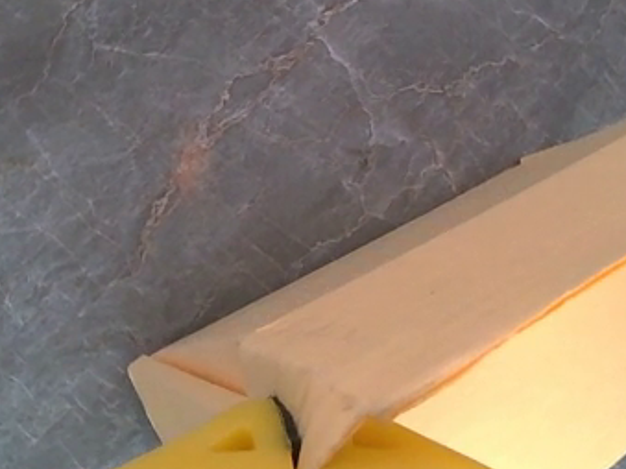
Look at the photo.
From where the camera sits, does the spot at pixel [141, 386] lie nearer than the spot at pixel [296, 178]?
A) Yes
B) No
Answer:
A
From where the camera sits, does the spot at pixel [183, 279] lie nearer than the spot at pixel [512, 146]?
A) No
B) Yes
Answer:
B
From where the camera sits, does the spot at pixel [536, 104] lie nearer than the spot at pixel [45, 325]?
A) Yes
B) No
Answer:
B
how far away is the spot at pixel [244, 2] from the camera in this shot
A) 0.226 m
B) 0.112 m
Answer:
A
